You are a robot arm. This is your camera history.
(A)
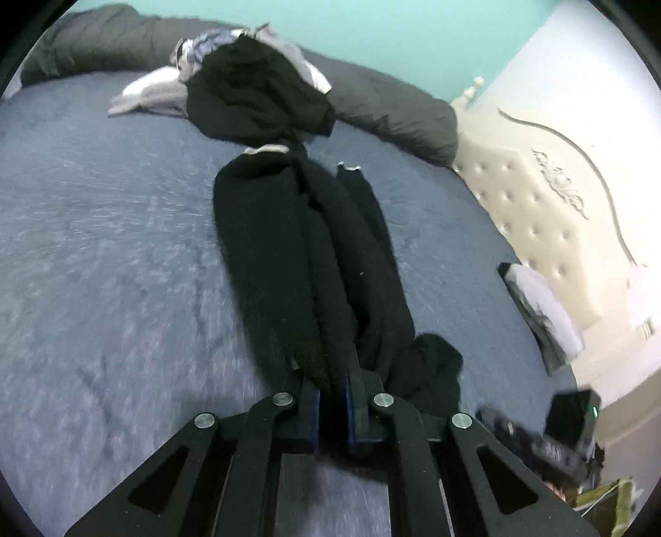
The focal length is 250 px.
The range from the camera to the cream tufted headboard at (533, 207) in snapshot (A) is 0.759m.
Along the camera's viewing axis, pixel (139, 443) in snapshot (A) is 0.122m out.
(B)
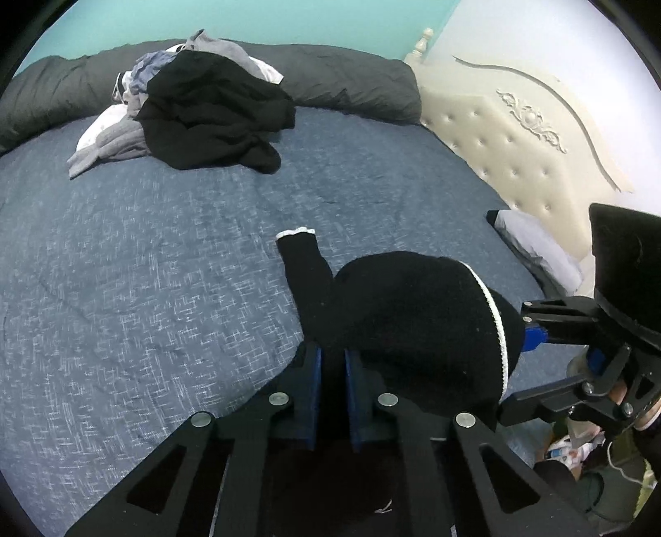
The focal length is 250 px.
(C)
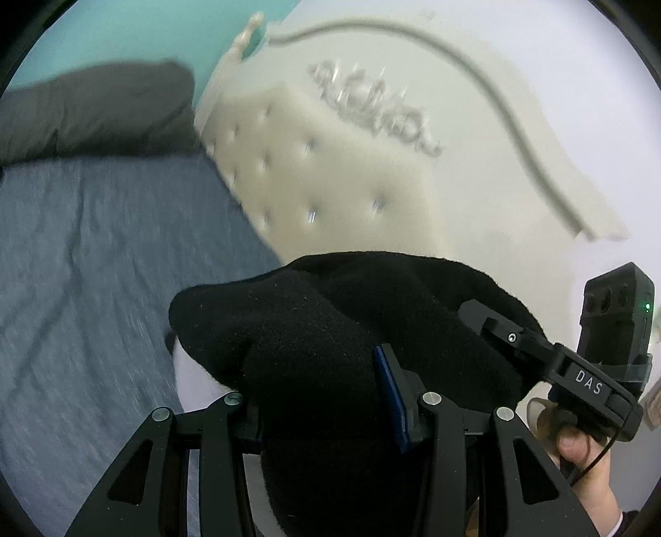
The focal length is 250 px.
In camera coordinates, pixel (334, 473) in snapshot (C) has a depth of 0.072m.
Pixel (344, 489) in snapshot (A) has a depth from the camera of 0.177m.
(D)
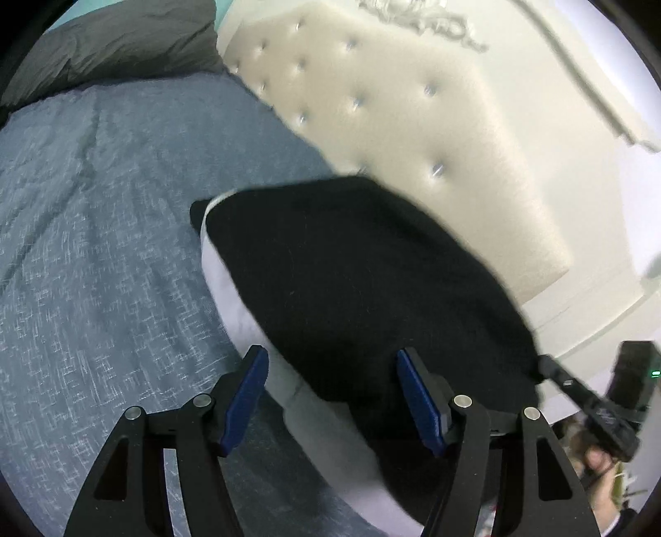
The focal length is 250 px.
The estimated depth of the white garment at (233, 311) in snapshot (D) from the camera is 0.169m.
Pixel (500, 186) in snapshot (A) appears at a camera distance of 0.883m.
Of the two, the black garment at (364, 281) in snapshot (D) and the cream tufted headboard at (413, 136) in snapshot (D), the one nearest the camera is the black garment.
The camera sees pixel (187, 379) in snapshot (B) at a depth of 0.200m.
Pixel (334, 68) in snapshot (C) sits 0.408m from the camera.
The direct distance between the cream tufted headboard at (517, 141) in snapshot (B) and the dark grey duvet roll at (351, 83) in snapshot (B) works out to 0.685m.
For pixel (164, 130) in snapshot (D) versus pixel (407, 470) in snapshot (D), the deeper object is pixel (164, 130) in snapshot (D).
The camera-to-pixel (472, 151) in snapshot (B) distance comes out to 0.885m.
